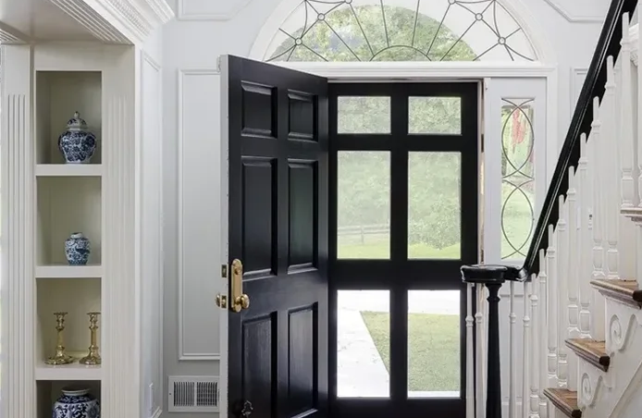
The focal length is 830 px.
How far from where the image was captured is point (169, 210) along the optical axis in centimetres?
448

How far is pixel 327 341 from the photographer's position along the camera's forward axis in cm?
461

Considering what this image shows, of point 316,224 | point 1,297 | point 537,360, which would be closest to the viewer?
point 537,360

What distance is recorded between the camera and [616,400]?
2034mm

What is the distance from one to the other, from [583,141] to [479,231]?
2.14 meters

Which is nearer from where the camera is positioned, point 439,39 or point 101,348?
point 101,348

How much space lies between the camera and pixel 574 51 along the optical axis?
4.55 metres

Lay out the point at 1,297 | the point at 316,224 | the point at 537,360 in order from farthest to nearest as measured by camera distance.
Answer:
the point at 316,224 → the point at 1,297 → the point at 537,360

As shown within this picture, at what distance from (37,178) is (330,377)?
1.97 meters

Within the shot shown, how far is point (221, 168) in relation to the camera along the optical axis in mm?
3851

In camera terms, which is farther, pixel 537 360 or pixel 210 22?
pixel 210 22

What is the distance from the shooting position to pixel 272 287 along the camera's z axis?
13.3ft

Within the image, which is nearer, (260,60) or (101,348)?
(101,348)

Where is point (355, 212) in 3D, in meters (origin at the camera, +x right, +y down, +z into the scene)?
(0.19, 0.02, 4.64)

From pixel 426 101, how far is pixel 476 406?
197 centimetres

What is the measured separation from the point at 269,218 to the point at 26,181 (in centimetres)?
113

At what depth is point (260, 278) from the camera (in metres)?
3.96

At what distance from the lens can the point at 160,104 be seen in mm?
4425

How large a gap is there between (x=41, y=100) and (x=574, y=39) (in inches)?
110

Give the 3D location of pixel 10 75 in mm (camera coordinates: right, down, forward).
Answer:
(-1384, -596, 3689)

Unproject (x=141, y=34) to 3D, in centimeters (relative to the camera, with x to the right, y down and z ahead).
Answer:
(-83, -81, 384)

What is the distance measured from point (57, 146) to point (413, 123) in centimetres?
190

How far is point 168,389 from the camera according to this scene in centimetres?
453
